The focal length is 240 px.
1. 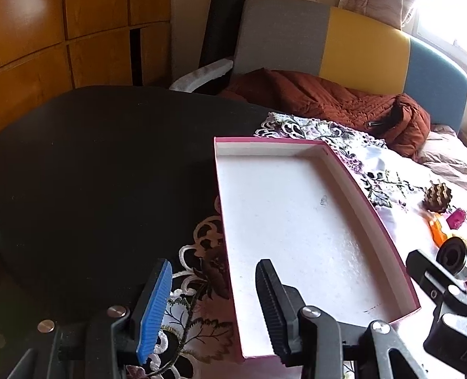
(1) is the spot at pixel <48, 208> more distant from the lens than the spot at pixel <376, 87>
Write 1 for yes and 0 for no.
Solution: 0
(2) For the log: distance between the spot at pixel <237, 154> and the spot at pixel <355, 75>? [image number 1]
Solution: approx 807 millimetres
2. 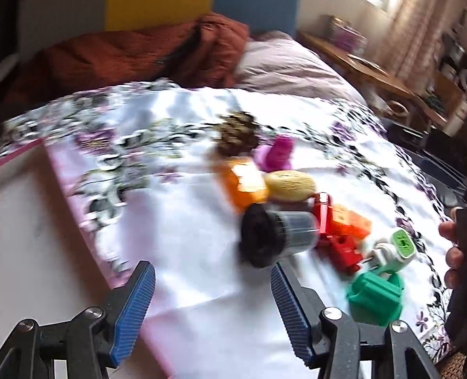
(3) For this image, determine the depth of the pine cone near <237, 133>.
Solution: The pine cone near <237, 133> sits about 293 millimetres away.
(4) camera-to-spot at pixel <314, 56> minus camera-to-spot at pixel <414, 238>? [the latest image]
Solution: 372 millimetres behind.
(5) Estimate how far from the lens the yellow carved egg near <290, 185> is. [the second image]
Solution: Around 277 millimetres.
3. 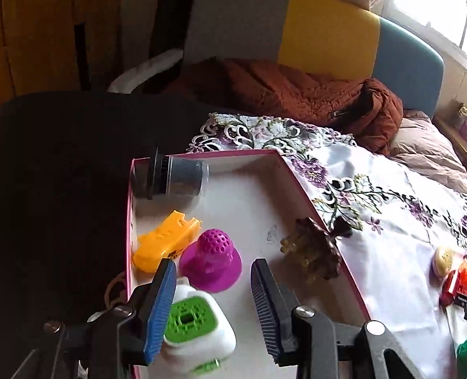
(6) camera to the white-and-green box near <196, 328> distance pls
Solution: Approximately 135 millimetres.
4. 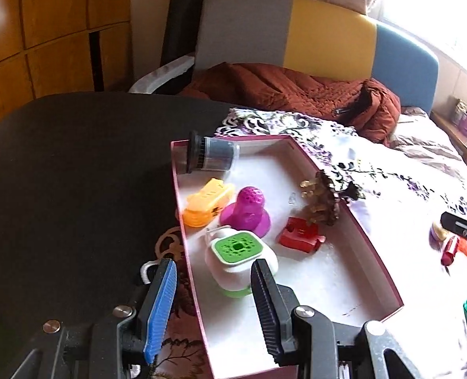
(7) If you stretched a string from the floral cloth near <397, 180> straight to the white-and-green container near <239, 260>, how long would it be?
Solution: Roughly 392 millimetres.
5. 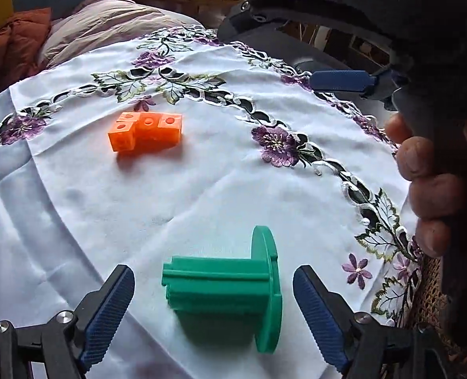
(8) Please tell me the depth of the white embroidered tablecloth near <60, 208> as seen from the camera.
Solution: Close to 150 millimetres.
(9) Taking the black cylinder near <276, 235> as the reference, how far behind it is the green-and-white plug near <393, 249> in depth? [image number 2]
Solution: 35 millimetres behind.
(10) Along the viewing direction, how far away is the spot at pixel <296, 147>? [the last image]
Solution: Close to 247 millimetres.
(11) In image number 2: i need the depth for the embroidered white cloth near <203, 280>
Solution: I'd estimate 202 millimetres.
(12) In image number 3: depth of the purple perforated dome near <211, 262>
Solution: Maybe 192 millimetres.
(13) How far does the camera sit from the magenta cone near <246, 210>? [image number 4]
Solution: Its depth is about 247 millimetres.
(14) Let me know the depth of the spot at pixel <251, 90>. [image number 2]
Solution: The camera is 590 millimetres from the spot at pixel <251, 90>.
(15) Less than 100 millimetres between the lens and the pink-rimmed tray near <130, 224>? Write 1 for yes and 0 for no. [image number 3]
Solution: 0
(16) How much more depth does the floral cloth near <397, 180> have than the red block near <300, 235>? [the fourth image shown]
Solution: It's 150 millimetres deeper.
